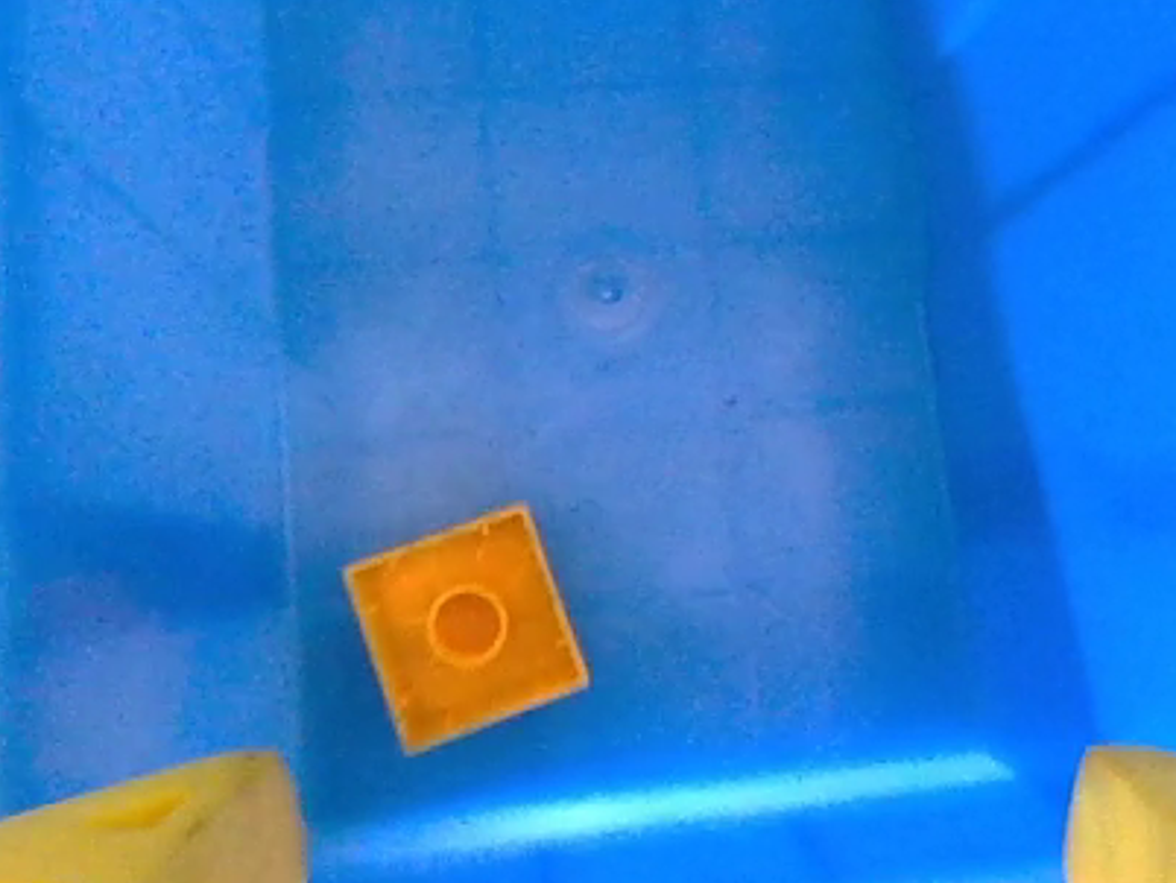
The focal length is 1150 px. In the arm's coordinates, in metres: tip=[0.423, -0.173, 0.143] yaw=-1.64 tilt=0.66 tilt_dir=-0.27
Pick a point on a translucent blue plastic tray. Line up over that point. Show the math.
Translucent blue plastic tray: at (80, 267)
Where the gripper would land: (583, 701)
Gap right in the picture ≈ -0.064 m
Gap up in the picture ≈ 0.055 m
Picture right, in the arm's axes = (cos(yaw), sin(yaw)) = (cos(-1.64), sin(-1.64)) = (-0.069, -0.998)
Picture up, in the arm's axes = (-sin(yaw), cos(yaw)) = (0.998, -0.069)
Move = gap right · picture right + gap up · picture up = -0.064 · (-0.069, -0.998) + 0.055 · (0.998, -0.069) = (0.059, 0.060) m
Goal = tip + move = (0.423, -0.173) + (0.059, 0.060) = (0.482, -0.113) m
Distance to move = √(0.059² + 0.060²) = 0.084 m
Lined up already (within 0.02 m)? 0.084 ≥ 0.02, so no
